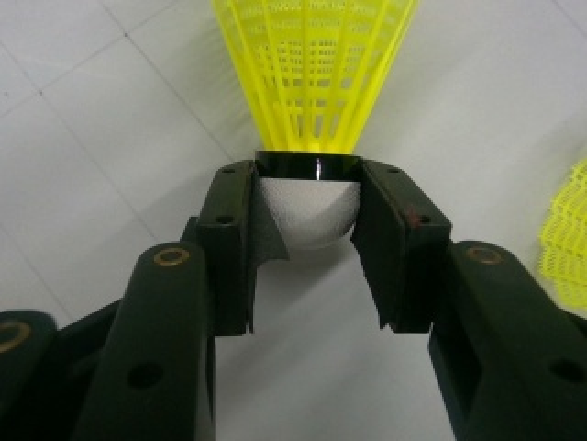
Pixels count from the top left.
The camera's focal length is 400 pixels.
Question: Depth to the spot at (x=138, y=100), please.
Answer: 0.116 meters

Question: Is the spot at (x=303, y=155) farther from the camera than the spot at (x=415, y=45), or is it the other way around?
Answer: The spot at (x=415, y=45)

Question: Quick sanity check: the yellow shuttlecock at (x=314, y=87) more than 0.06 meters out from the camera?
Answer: Yes

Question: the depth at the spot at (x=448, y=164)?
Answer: 0.124 meters

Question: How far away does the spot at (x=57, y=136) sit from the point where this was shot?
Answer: 0.112 meters

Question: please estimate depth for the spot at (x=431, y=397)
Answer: 0.113 meters

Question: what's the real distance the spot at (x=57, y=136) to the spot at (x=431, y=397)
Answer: 0.130 meters

